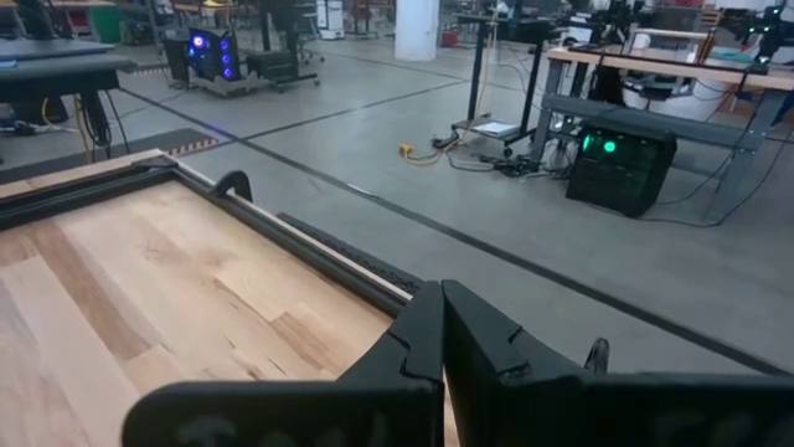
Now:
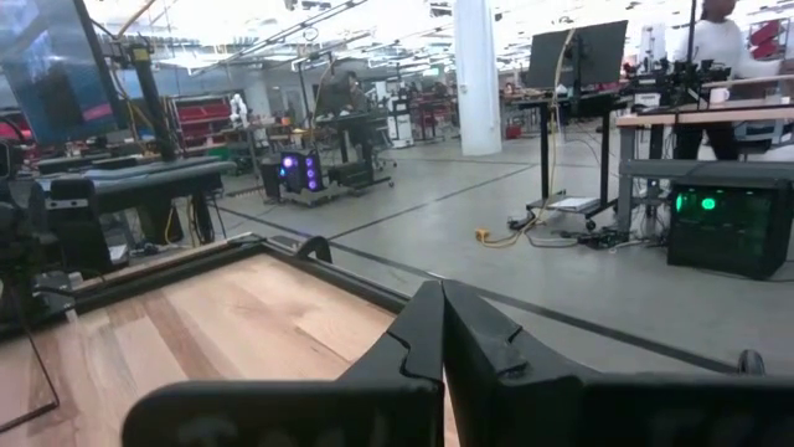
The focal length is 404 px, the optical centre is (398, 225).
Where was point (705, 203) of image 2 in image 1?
[607, 145]
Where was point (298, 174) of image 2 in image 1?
[211, 58]
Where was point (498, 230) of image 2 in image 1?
[421, 147]
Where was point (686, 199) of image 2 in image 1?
[593, 140]
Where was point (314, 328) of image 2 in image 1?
[233, 281]
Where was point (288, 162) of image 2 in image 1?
[198, 41]
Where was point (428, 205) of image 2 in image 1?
[355, 111]
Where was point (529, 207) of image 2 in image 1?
[454, 127]
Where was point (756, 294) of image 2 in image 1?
[627, 230]
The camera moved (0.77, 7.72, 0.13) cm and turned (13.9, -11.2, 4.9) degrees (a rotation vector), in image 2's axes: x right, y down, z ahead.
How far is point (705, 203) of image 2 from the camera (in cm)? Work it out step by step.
Match in image 1: (607, 145)
Lens distortion: small
Corrected for the turn = (607, 145) rotated by (-13.9, 11.2, -4.9) degrees = (708, 217)
Parallax in y = 217 − 203 = 14 px
Pixels from centre = 217 − 225 = -8 px
Depth = (focal length × move down − pixels from centre × move ahead) ÷ parallax = (404 × 7.72 − (-8) × 0.13) ÷ 14 = (3118.88 − (-1.04)) ÷ 14 = 3119.92 ÷ 14 = 222.9 cm
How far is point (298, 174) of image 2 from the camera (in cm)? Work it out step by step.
Match in image 1: (211, 58)
Lens distortion: small
Corrected for the turn = (211, 58) rotated by (-13.9, 11.2, -4.9) degrees = (300, 182)
Parallax in y = 182 − 174 = 8 px, too small to triangulate
Depth by eye ≈ 487.0 cm
